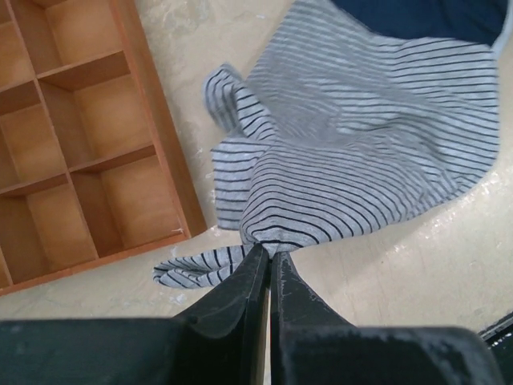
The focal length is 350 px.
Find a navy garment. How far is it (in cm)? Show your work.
Pixel: (467, 20)
Endpoints: (361, 23), (503, 23)
Size in the image = 503 - 361 = 142 px
Real size: about 12.9 cm
Distance = focal length * real size / size in the image = 350 * 12.9 / 142 = 31.8 cm
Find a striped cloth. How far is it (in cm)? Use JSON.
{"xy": [358, 118], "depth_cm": 32.2}
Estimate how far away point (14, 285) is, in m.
0.310
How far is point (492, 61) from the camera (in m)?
0.314
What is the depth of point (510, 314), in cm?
33.9
